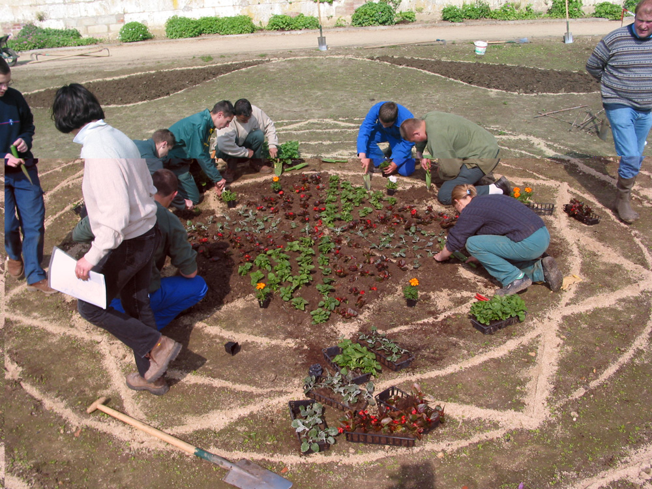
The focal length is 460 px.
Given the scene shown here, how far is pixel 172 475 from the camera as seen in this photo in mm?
3316

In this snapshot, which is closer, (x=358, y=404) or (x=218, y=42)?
(x=358, y=404)

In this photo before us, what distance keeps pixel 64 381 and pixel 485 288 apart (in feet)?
14.1

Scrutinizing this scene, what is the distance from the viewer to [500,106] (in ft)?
18.1

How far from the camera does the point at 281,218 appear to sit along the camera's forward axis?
18.7ft

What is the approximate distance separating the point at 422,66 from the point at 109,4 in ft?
11.5

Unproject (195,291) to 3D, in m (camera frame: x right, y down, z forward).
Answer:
(-1.33, 0.48, 4.62)

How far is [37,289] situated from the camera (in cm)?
456

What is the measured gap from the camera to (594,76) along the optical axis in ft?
15.7

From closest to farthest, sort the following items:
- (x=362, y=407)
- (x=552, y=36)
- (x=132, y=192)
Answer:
(x=132, y=192) → (x=362, y=407) → (x=552, y=36)

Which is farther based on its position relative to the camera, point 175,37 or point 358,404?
point 175,37

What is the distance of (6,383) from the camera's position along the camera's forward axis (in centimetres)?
412

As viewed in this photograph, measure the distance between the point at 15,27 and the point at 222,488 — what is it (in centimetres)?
423

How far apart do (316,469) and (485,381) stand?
166cm

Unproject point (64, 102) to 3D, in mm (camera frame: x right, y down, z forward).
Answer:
(-1609, -872, 2803)

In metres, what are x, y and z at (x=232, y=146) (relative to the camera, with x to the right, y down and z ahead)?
(-1.08, -1.13, 5.25)

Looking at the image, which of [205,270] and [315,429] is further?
[205,270]

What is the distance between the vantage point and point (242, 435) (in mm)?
3602

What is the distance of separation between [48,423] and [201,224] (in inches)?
104

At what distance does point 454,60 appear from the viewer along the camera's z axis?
5.80 metres

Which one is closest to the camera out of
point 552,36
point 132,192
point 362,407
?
point 132,192

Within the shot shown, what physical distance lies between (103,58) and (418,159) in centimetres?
346

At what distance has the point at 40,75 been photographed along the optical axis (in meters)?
4.64
